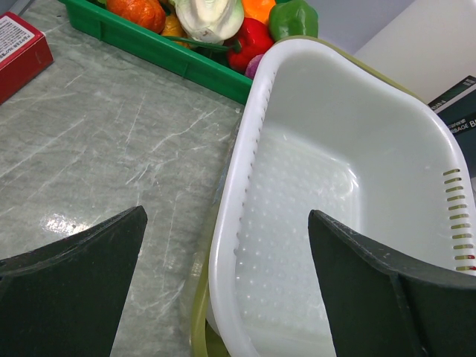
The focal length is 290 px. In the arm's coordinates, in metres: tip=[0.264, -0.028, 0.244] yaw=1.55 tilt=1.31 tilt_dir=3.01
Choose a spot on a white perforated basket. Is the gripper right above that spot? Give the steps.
White perforated basket: at (332, 141)
Spot straight below the gripper: (155, 265)
Error right in the picture ≈ 0.230 m
Error up in the picture ≈ 0.188 m
Picture right, in the arm's axes = (cos(yaw), sin(yaw)) = (cos(1.55), sin(1.55)) = (0.021, 1.000)
Picture up, in the arm's axes = (-sin(yaw), cos(yaw)) = (-1.000, 0.021)
Move = error right * picture right + error up * picture up = 0.230 * (0.021, 1.000) + 0.188 * (-1.000, 0.021) = (-0.183, 0.234) m
New position = tip + move = (0.264, -0.028) + (-0.183, 0.234) = (0.081, 0.206) m
Length of the move = sqrt((-0.183)^2 + 0.234^2) = 0.297 m
Lined up (within 0.02 m)? 0.297 >= 0.02, so no
